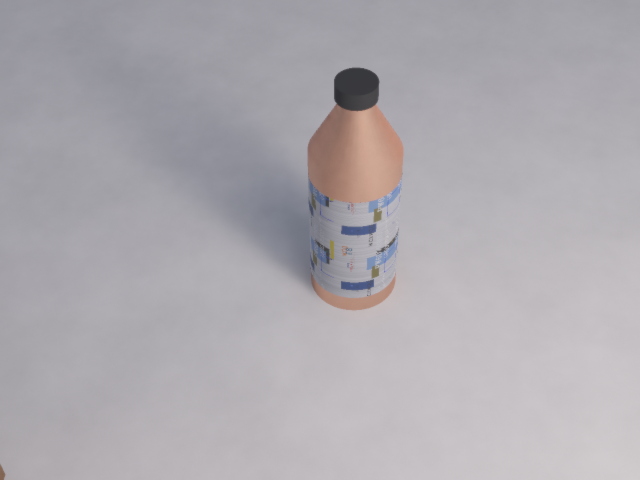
Between point column 398, row 184 and point column 489, row 61, the greater distance from the camera belongs to point column 489, row 61.
The bottle at column 354, row 196 has a depth from the camera of 693 mm.
The estimated depth of point column 415, row 139 from the camera is 920 mm.
The distance from the camera to point column 10, row 118 is 948 mm.
Looking through the camera, point column 219, row 464 is about 691 mm away.
The camera is separated from point column 372, row 174 by 683 mm.
In this image, the depth of point column 317, row 279 is roughly 780 mm.
Measured in 3D, the distance from point column 415, row 139 to the bottle at column 354, row 196 is 244 mm.
